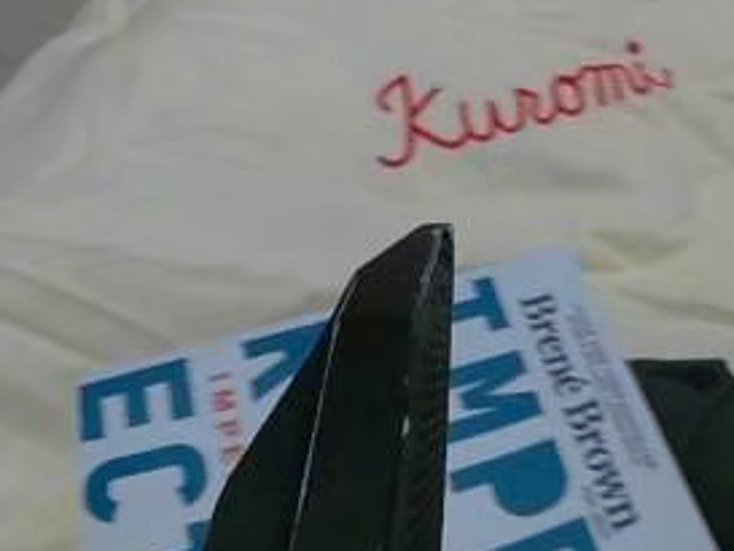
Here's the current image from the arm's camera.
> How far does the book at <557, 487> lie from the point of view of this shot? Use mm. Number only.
378
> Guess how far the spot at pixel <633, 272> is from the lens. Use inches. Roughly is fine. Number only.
18
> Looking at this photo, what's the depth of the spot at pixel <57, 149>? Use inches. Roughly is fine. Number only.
19
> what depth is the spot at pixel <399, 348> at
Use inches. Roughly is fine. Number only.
3
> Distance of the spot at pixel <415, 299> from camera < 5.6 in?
yes
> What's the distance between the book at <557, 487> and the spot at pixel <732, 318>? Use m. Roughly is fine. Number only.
0.11
